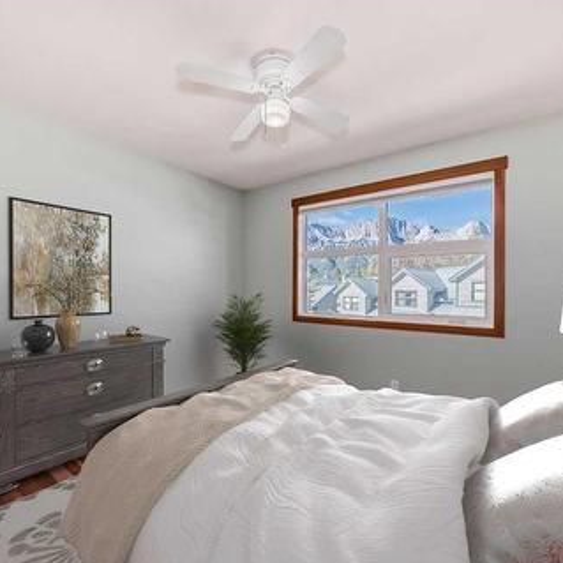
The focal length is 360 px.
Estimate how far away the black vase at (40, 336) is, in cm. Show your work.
Edge pixels: (37, 319), (37, 354)
True size ≈ 23.0 cm
Apparent size = 354 − 319 = 35 px
Depth = focal length × true size ÷ apparent size = 360 × 23.0 ÷ 35 = 236.6 cm
